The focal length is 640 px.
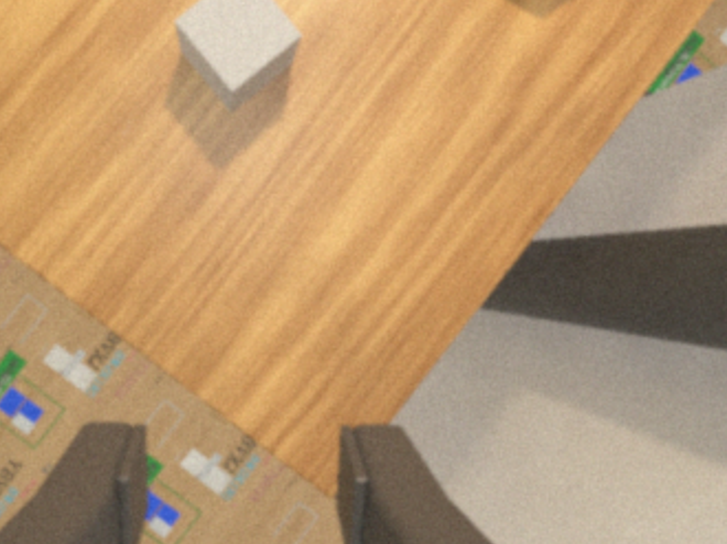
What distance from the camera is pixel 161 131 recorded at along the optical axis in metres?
0.325

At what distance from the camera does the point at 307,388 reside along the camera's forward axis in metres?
0.344

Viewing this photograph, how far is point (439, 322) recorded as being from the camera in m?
0.359

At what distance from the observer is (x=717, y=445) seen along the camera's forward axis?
54.4 centimetres

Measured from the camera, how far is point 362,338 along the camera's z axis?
1.148ft

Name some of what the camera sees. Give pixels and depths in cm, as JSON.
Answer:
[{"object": "cube", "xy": [236, 38], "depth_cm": 29.2}]

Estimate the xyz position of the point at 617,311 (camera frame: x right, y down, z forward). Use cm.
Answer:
(20.0, 3.2, 56.1)

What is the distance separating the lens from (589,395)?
717 millimetres

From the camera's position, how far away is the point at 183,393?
3.623ft

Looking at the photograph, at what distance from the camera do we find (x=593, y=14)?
1.235 ft
